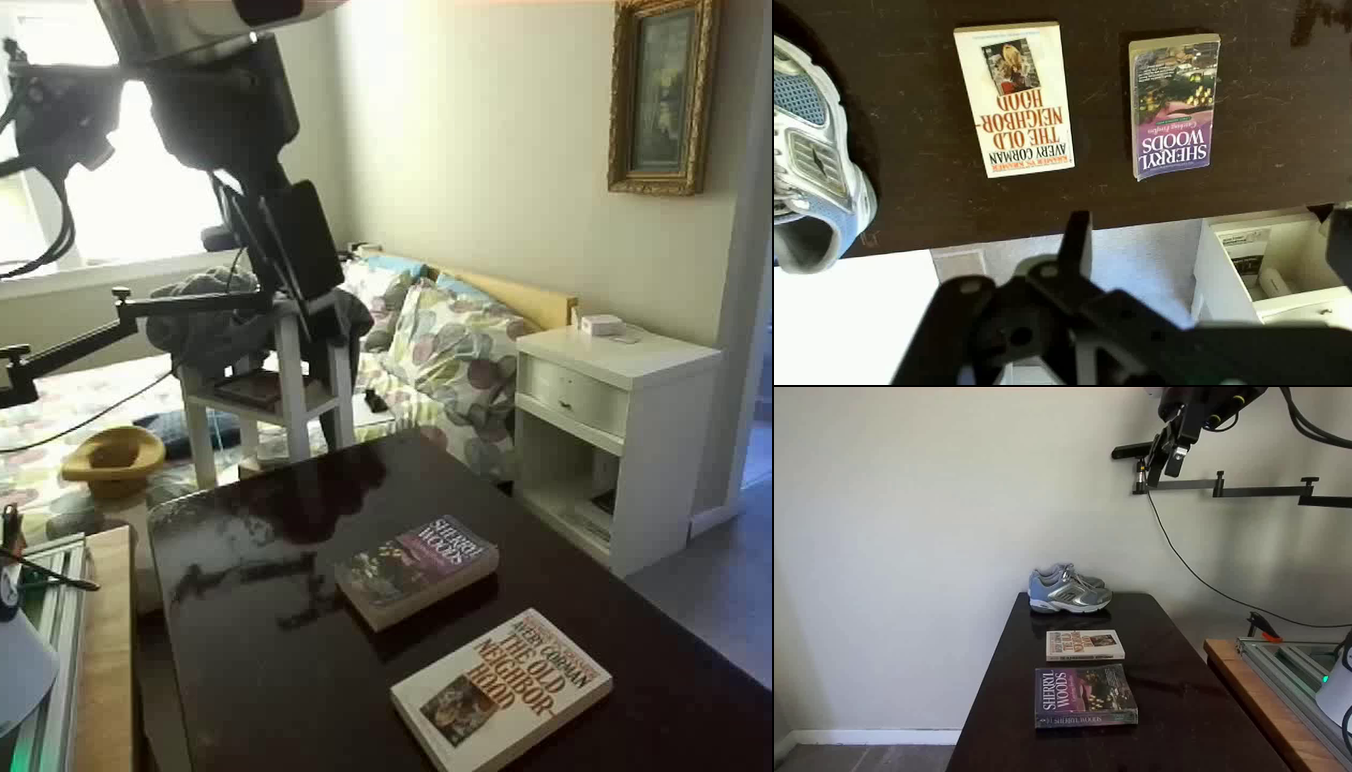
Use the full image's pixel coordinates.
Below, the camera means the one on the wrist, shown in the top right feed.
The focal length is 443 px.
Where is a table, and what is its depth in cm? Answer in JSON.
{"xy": [1284, 132], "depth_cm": 61.9}
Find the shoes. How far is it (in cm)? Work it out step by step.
Location: (810, 152)
Endpoints: (808, 55), (808, 273)
Span in pixels = 273 − 55 = 218 px
True span ≈ 23.8 cm
Depth = focal length × true span ÷ span in pixels = 443 × 23.8 ÷ 218 = 48.4 cm
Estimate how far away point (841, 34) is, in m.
0.442
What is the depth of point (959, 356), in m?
0.085
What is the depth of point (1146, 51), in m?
0.483
